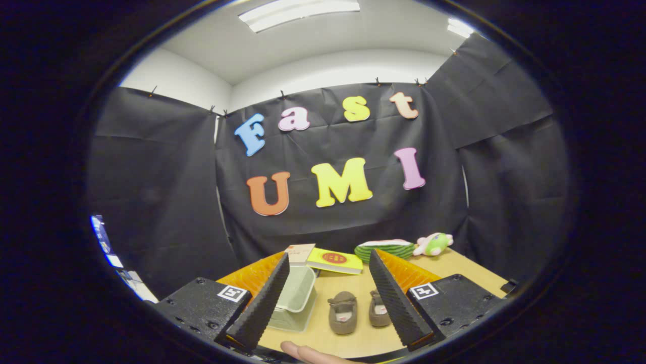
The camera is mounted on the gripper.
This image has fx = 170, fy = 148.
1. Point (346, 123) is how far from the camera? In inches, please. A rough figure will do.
About 44 in
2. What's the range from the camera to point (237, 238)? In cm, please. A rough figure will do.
About 107 cm
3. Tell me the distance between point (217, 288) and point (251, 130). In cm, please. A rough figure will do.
About 144 cm
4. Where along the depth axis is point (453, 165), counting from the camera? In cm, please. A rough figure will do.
About 97 cm
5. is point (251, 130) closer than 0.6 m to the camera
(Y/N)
N
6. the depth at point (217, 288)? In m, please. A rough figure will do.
About 0.06 m
